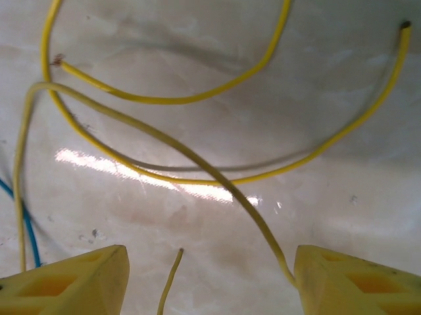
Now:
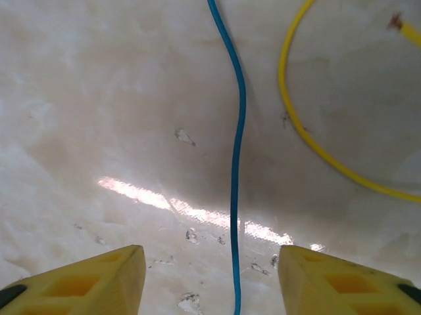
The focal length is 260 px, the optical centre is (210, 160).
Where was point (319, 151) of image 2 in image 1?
[103, 144]
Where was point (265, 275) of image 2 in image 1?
[91, 244]
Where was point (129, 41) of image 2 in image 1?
out of view
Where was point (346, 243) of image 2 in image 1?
[143, 216]
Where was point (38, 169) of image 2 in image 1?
out of view
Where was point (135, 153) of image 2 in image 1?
out of view
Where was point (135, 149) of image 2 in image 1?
out of view
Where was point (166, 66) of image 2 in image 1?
out of view
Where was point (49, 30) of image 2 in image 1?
out of view
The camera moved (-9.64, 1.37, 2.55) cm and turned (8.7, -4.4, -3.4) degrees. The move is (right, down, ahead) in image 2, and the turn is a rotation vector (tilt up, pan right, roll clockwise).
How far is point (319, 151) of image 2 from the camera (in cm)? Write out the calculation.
Match in image 1: (103, 144)
Lens distortion: small
Corrected for the turn = (103, 144) rotated by (-8.7, 4.4, 3.4) degrees = (126, 178)
Shift in x = 126 - 319 = -193 px
Pixels from centre = 126 - 210 = -84 px
Depth = (focal length · move right - pixels from centre · move ahead) / shift = (260 · (-9.64) - (-84) · 2.55) / (-193) = (-2506.4 - (-214.2)) / (-193) = -2292.2 / (-193) = 11.9 cm
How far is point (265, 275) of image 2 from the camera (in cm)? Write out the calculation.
Match in image 1: (91, 244)
Lens distortion: small
Corrected for the turn = (91, 244) rotated by (-8.7, 4.4, 3.4) degrees = (102, 279)
Shift in x = 102 - 265 = -163 px
Pixels from centre = 102 - 210 = -108 px
Depth = (focal length · move right - pixels from centre · move ahead) / shift = (260 · (-9.64) - (-108) · 2.55) / (-163) = (-2506.4 - (-275.4)) / (-163) = -2231 / (-163) = 13.7 cm
